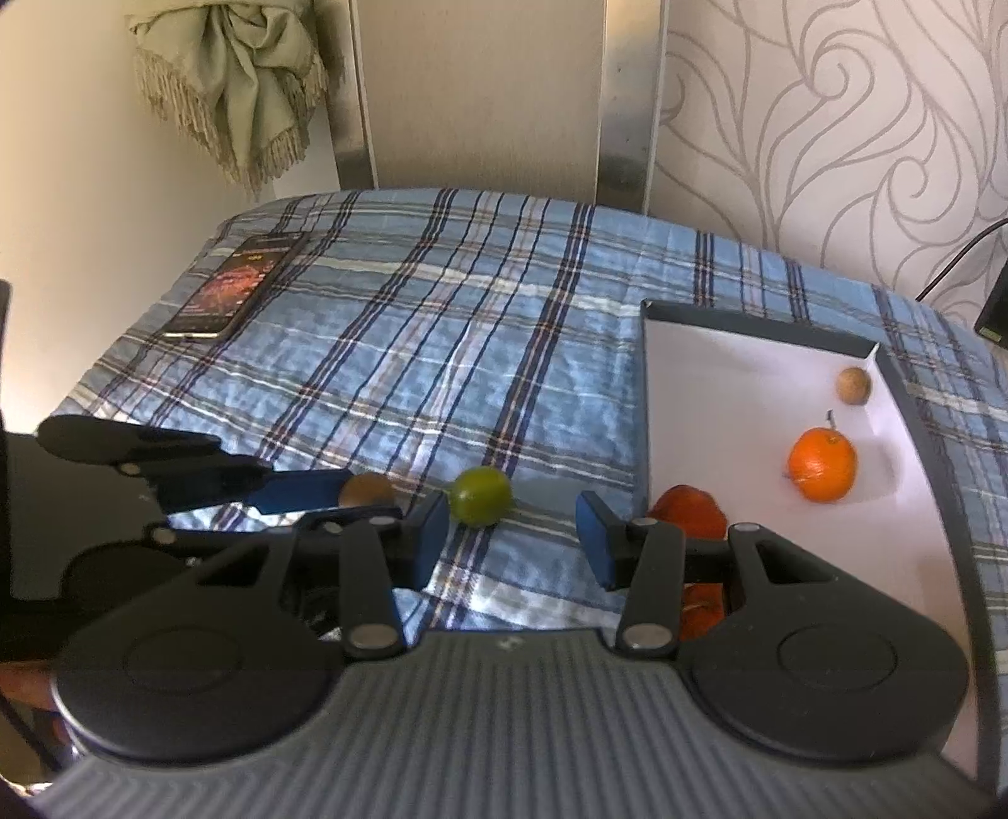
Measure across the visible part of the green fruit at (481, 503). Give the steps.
True size ≈ 2.6 cm
Edge pixels: (474, 467), (486, 525)
Apparent size = sqrt((486 - 474)^2 + (525 - 467)^2) = 59 px
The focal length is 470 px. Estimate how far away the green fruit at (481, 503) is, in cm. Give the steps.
Depth = focal length * true size / apparent size = 470 * 2.6 / 59 = 20.7 cm
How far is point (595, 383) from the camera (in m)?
0.27
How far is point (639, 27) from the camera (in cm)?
32.3
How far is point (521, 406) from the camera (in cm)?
25.5
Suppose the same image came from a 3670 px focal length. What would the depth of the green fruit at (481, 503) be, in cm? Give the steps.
Depth = focal length * true size / apparent size = 3670 * 2.6 / 59 = 161.7 cm
